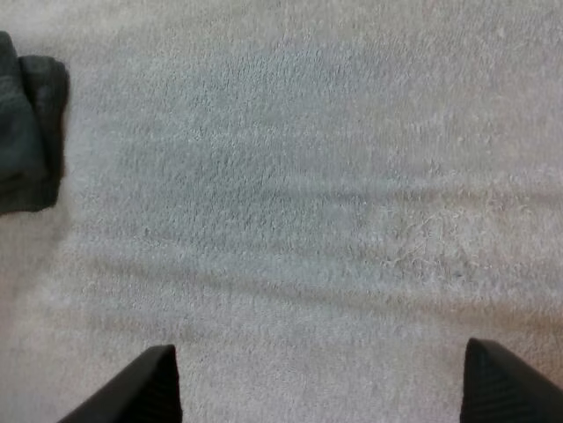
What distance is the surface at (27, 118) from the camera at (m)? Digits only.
0.485
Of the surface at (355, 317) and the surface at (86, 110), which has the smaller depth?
surface at (355, 317)
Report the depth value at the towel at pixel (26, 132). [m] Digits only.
0.483
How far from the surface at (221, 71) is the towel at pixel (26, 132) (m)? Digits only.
0.190
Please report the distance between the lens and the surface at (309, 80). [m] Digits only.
0.395
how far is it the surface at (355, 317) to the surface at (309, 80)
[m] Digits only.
0.174
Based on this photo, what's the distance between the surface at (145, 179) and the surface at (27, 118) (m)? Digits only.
0.132
